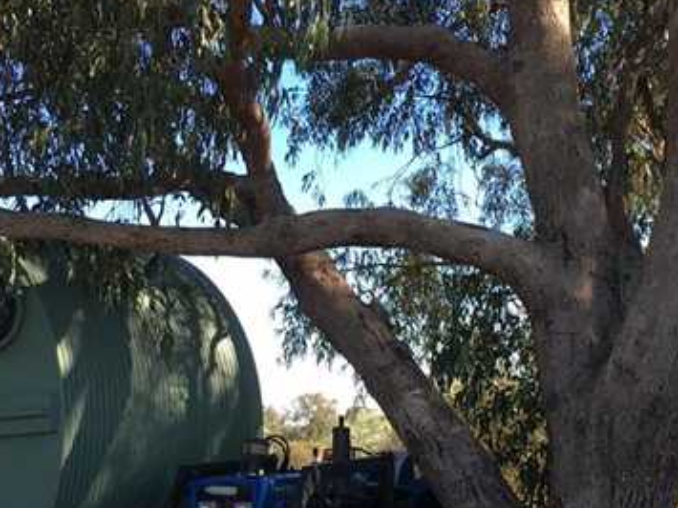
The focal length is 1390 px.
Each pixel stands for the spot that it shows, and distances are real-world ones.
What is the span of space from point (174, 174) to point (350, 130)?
4.38 m

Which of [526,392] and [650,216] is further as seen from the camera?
[650,216]

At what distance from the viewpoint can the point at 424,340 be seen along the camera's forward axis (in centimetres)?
1378

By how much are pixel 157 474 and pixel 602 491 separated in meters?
3.79

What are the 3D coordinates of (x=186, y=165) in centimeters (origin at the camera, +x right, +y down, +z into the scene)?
(-107, -62, 966)

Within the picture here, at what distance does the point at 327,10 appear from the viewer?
29.4ft

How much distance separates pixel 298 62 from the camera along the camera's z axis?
29.5 feet

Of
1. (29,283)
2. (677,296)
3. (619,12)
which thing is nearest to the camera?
(677,296)

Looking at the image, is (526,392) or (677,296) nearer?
(677,296)

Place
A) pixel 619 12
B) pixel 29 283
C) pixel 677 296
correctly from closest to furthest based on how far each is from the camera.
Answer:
pixel 677 296 < pixel 29 283 < pixel 619 12

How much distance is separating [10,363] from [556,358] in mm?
4259

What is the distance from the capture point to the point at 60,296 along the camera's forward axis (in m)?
10.7

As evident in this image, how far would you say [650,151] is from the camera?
578 inches

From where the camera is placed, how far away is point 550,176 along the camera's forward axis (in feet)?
32.2

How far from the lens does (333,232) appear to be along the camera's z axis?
30.9 ft

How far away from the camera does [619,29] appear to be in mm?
13326

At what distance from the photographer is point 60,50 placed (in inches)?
386

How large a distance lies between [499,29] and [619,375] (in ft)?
17.8

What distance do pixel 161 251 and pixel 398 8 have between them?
14.6ft

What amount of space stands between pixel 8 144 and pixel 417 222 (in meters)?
3.09

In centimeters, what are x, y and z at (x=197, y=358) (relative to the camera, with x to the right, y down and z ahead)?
(-122, 90, 1189)

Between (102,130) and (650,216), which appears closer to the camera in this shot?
(102,130)

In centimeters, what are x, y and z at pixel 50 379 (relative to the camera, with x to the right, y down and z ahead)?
(-220, 95, 1049)
